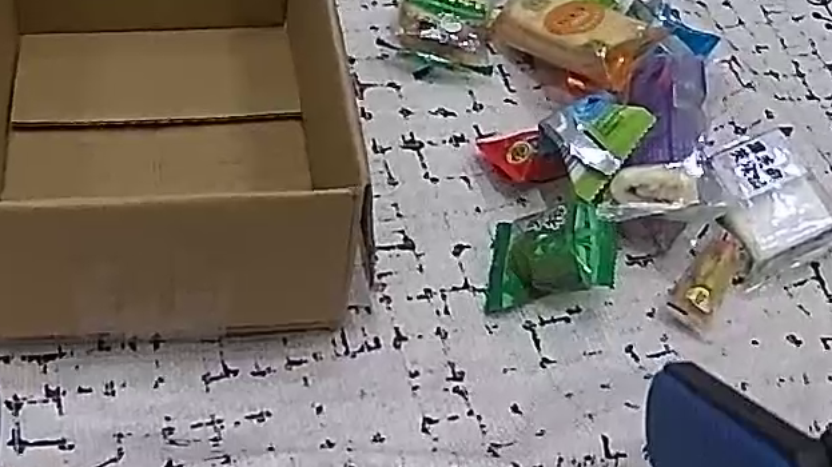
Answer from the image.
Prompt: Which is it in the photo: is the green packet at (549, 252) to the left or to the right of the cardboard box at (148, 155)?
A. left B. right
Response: B. right

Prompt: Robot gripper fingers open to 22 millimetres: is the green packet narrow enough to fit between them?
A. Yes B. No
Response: B. No

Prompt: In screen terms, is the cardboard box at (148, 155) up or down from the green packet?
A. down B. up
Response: B. up

